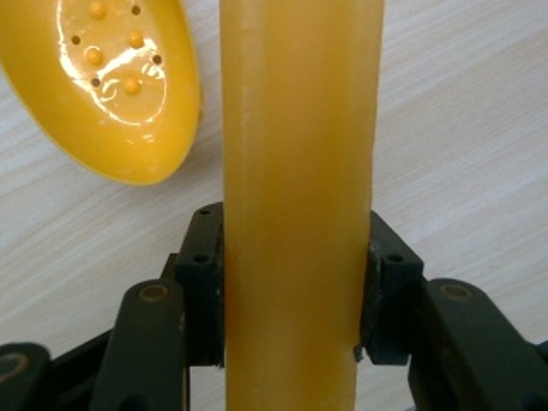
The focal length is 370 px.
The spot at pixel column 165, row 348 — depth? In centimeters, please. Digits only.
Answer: 5.6
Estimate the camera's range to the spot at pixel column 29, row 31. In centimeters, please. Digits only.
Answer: 14.9
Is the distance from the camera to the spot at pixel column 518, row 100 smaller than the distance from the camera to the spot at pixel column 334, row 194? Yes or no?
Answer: no
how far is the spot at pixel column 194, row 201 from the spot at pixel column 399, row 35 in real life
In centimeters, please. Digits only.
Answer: 14.9
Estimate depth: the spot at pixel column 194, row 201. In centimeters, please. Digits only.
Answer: 21.2
